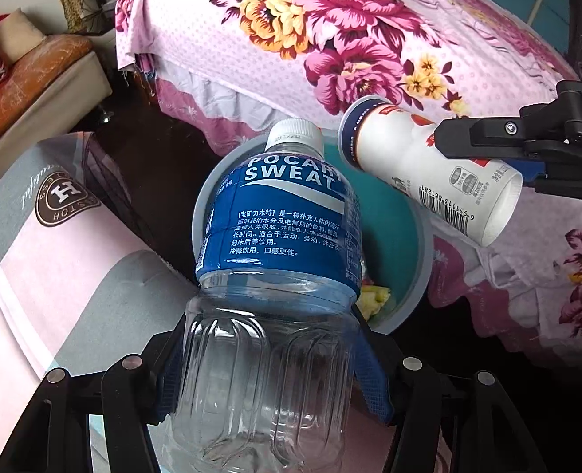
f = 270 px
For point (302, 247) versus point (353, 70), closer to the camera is point (302, 247).
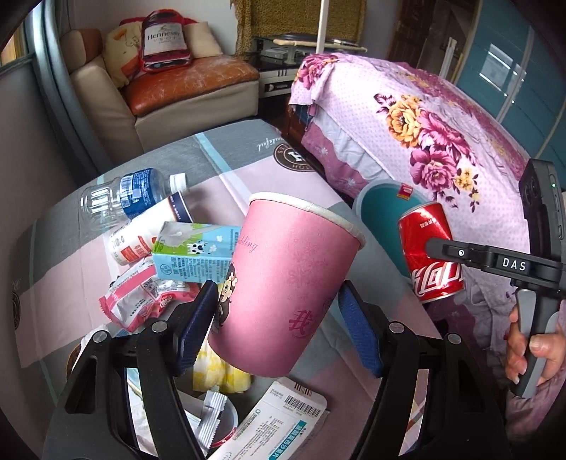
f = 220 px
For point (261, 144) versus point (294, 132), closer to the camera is point (261, 144).
